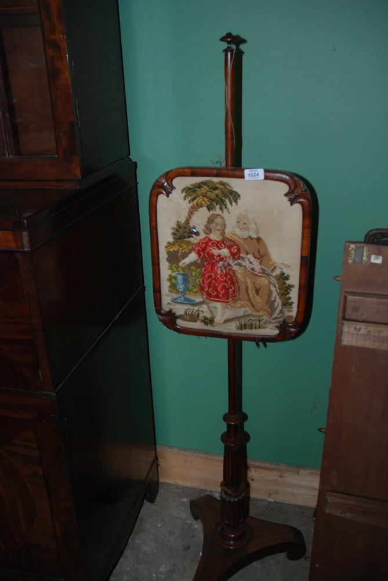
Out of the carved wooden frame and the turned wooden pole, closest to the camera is the carved wooden frame.
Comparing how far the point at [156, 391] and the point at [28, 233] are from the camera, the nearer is the point at [28, 233].
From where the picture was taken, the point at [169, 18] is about 1.98 m away.
